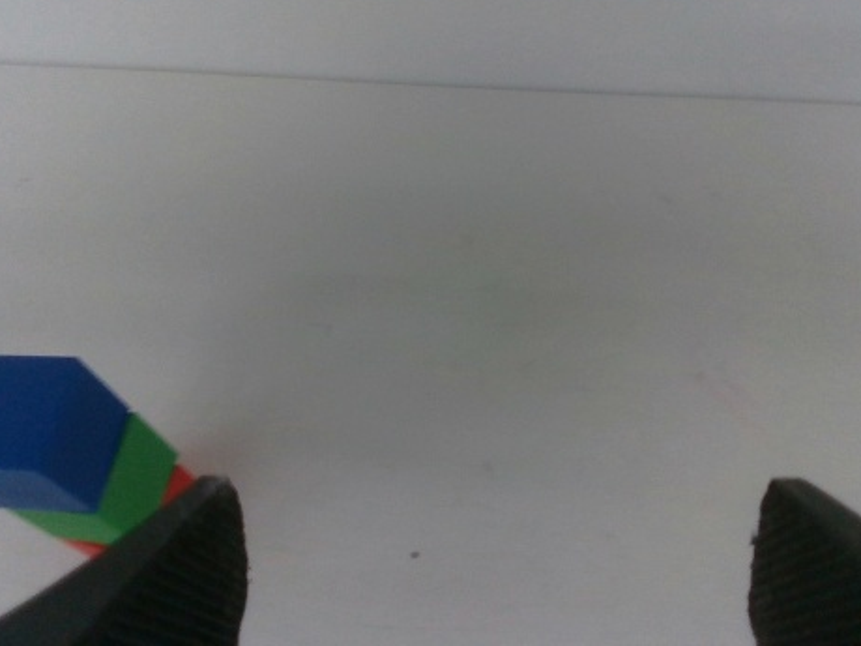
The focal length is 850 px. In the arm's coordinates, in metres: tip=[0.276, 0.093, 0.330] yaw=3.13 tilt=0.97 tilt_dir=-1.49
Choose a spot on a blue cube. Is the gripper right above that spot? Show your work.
Blue cube: at (29, 433)
Where the gripper would land: below the picture
Offset right in the picture: about -0.198 m
Offset up in the picture: about 0.108 m
Picture right, in the arm's axes = (cos(yaw), sin(yaw)) = (cos(3.13), sin(3.13)) = (-1.000, 0.012)
Picture up, in the arm's axes = (-sin(yaw), cos(yaw)) = (-0.012, -1.000)
Move = offset right * picture right + offset up * picture up = -0.198 * (-1.000, 0.012) + 0.108 * (-0.012, -1.000) = (0.197, -0.110) m
Goal = tip + move = (0.276, 0.093) + (0.197, -0.110) = (0.473, -0.017) m
Distance to move = sqrt(0.197^2 + (-0.110)^2) = 0.226 m
Lined up (within 0.02 m)? 0.226 >= 0.02, so no
